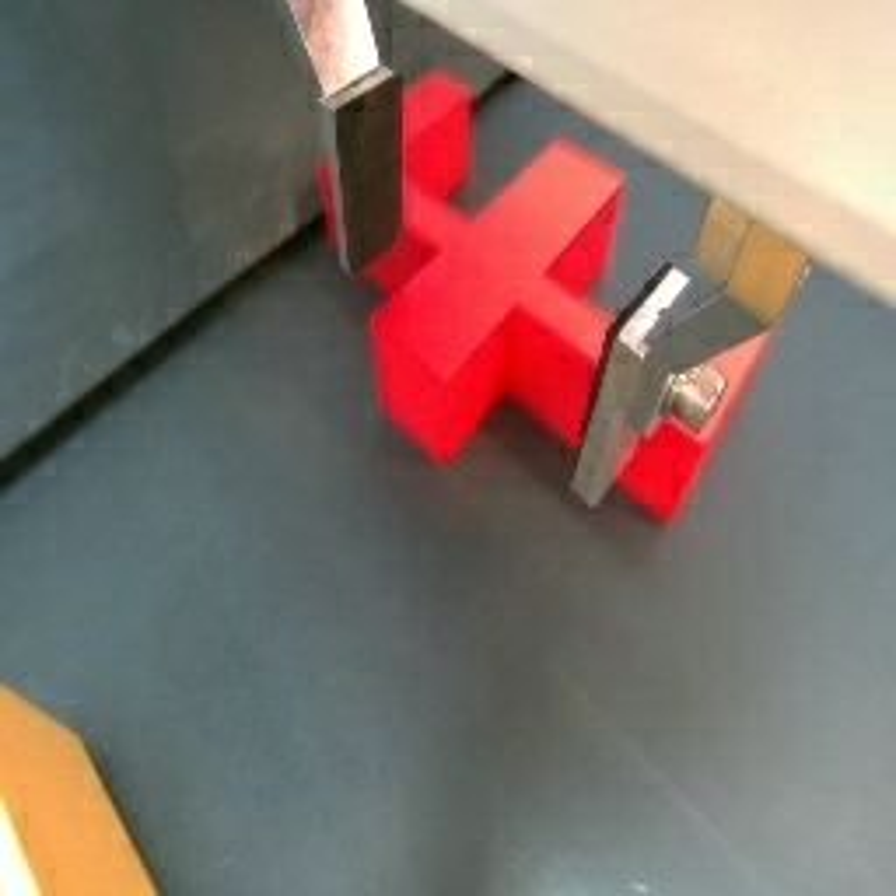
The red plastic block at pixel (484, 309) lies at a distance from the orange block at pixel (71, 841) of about 5.4 inches.
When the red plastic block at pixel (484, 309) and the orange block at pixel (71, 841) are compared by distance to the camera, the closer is the orange block.
